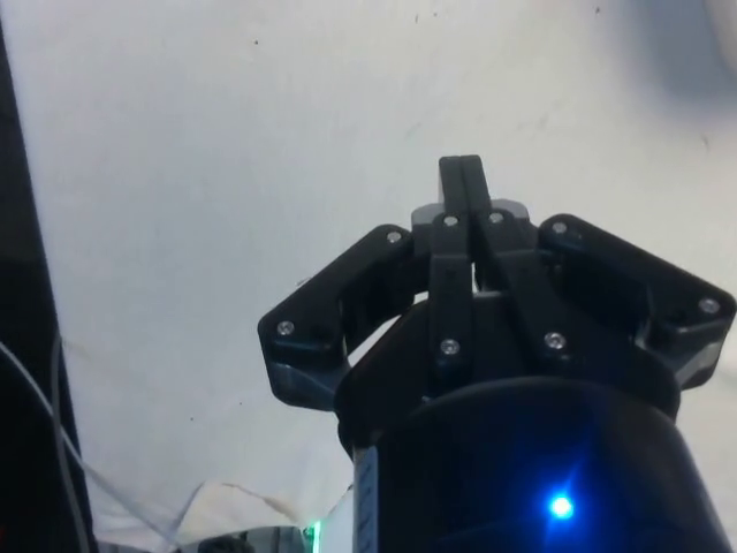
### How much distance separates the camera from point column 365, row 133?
21.9 in.

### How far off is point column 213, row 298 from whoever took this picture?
26.0 in.

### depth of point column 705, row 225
23.5 in.

